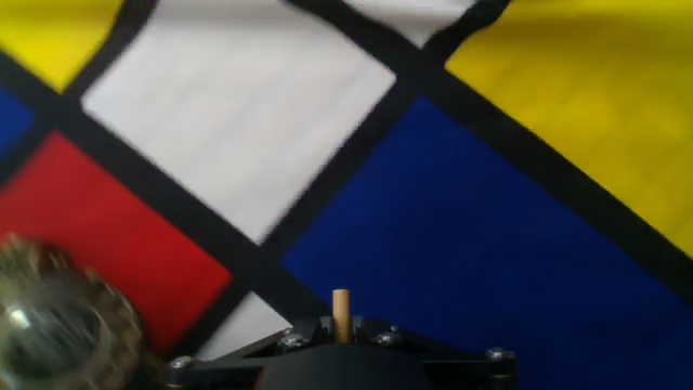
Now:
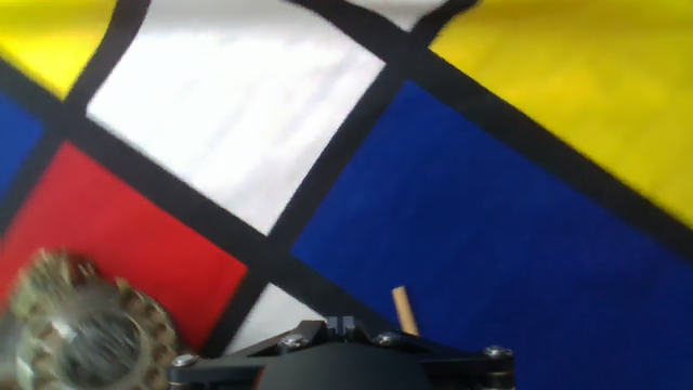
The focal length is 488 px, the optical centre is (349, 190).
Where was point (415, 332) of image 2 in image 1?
hidden
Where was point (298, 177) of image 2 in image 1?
[299, 184]
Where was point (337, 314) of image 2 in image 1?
hidden
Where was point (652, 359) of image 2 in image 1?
out of view
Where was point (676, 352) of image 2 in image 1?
out of view
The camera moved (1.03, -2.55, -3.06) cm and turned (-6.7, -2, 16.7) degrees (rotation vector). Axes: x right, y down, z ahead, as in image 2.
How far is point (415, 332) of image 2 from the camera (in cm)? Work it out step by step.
Match in image 1: hidden, so can't triangulate
Depth ~ 37.3 cm
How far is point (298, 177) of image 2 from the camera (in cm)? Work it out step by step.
Match in image 1: (299, 184)
Lens distortion: small
Corrected for the turn = (299, 184) rotated by (6.7, 2, -16.7) degrees = (308, 140)
Shift in y = 140 - 177 = -37 px
Pixels from centre = 140 - 190 = -50 px
Depth = (focal length * move down - pixels from centre * move ahead) / shift = (488 * (-2.55) - (-50) * (-3.06)) / (-37) = (-1244.4 - 153) / (-37) = -1397.4 / (-37) = 37.8 cm
